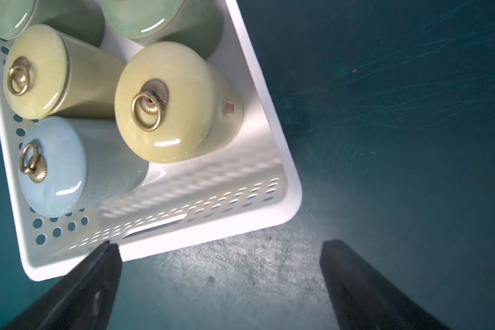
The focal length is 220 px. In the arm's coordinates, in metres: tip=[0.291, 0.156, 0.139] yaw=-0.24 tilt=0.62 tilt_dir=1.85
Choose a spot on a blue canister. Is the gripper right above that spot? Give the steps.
Blue canister: at (79, 165)
Spot straight below the gripper: (242, 225)
Error right in the picture ~ -0.131 m
Error up in the picture ~ 0.030 m
Picture right, in the arm's axes = (cos(yaw), sin(yaw)) = (cos(-0.24), sin(-0.24)) = (0.971, -0.238)
Picture up, in the arm's axes = (-sin(yaw), cos(yaw)) = (0.238, 0.971)
Move = error right * picture right + error up * picture up = -0.131 * (0.971, -0.238) + 0.030 * (0.238, 0.971) = (-0.120, 0.060) m
Target = tip + move = (0.291, 0.156) + (-0.120, 0.060) = (0.171, 0.216) m
Length of the move = sqrt((-0.120)**2 + 0.060**2) = 0.134 m
Lined up (within 0.02 m)? 0.134 >= 0.02, so no
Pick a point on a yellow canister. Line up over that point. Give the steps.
Yellow canister: at (61, 76)
Spot straight below the gripper: (242, 225)
Error right in the picture ~ -0.145 m
Error up in the picture ~ 0.096 m
Picture right, in the arm's axes = (cos(yaw), sin(yaw)) = (cos(-0.24), sin(-0.24)) = (0.971, -0.238)
Picture up, in the arm's axes = (-sin(yaw), cos(yaw)) = (0.238, 0.971)
Move = error right * picture right + error up * picture up = -0.145 * (0.971, -0.238) + 0.096 * (0.238, 0.971) = (-0.118, 0.128) m
Target = tip + move = (0.291, 0.156) + (-0.118, 0.128) = (0.173, 0.284) m
Length of the move = sqrt((-0.118)**2 + 0.128**2) = 0.174 m
Lined up before the move (within 0.02 m)? 0.174 >= 0.02, so no
